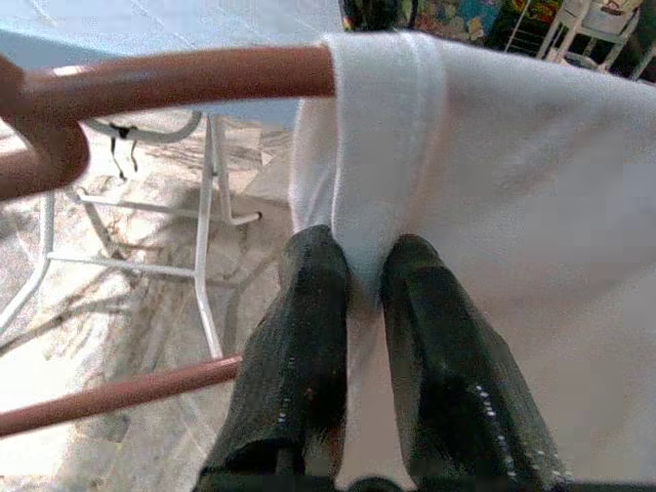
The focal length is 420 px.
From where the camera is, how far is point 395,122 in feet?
0.243

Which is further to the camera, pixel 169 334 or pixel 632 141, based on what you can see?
pixel 169 334

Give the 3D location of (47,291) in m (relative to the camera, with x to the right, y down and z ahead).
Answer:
(-0.682, 0.125, 1.012)

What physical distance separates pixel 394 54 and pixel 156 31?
0.462 metres

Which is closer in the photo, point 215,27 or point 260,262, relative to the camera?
point 215,27

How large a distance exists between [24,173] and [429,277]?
0.266ft

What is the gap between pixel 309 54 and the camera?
0.232 feet

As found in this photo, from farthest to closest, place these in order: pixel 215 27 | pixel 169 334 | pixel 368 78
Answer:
pixel 169 334, pixel 215 27, pixel 368 78

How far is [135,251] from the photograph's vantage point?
1160mm

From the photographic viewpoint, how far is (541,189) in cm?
9.7

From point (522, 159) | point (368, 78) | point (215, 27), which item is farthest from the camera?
point (215, 27)

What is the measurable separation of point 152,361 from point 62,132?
971 millimetres

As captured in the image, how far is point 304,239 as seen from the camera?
0.273 ft

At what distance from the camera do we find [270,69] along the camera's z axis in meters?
0.072

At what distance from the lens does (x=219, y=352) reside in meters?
0.942

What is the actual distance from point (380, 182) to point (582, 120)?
0.048 m

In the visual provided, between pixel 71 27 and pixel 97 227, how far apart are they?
2.964ft

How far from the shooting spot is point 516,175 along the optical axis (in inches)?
3.68

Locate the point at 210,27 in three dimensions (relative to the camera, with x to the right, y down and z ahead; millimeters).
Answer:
(-139, -253, 494)

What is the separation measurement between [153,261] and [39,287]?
0.265m

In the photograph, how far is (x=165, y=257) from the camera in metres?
1.170

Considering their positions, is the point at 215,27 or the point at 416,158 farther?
the point at 215,27

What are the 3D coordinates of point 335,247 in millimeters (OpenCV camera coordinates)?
(1, 1, 80)
